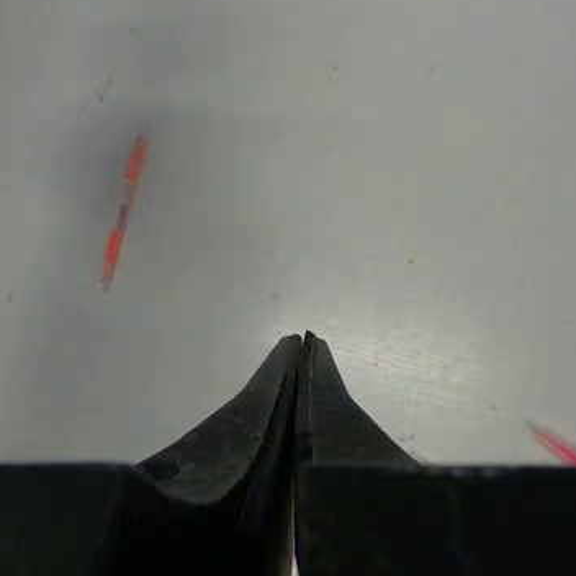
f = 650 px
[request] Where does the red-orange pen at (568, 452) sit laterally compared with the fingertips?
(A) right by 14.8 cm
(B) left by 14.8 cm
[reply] A
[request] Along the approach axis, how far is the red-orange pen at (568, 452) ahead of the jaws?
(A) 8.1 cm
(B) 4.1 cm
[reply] A
